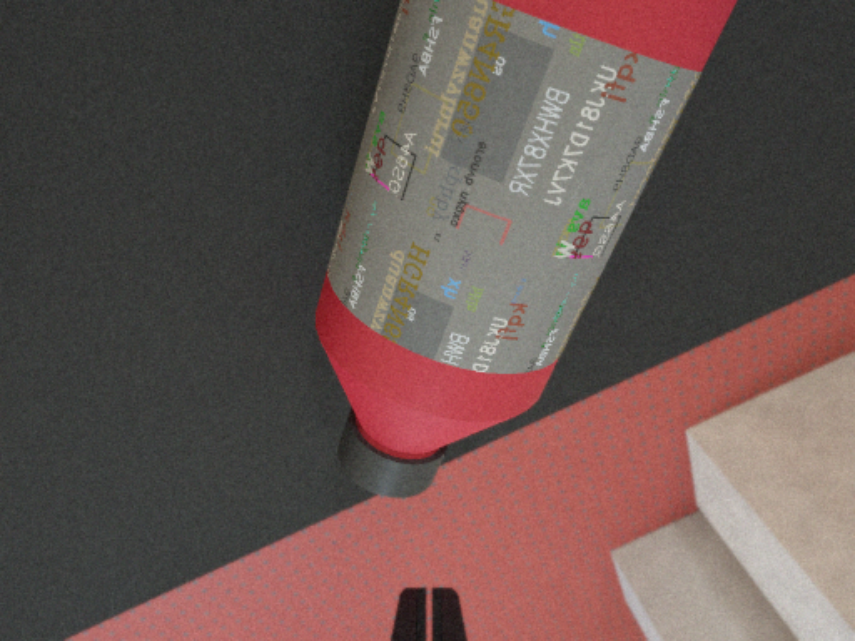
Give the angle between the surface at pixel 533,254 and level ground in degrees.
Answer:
4°.
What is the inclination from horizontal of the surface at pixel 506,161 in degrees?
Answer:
27°.
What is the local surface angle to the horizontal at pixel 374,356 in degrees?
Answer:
47°.
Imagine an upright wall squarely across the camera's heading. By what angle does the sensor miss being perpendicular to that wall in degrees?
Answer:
38°.
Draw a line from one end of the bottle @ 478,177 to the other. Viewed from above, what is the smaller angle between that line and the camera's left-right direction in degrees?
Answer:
72°.
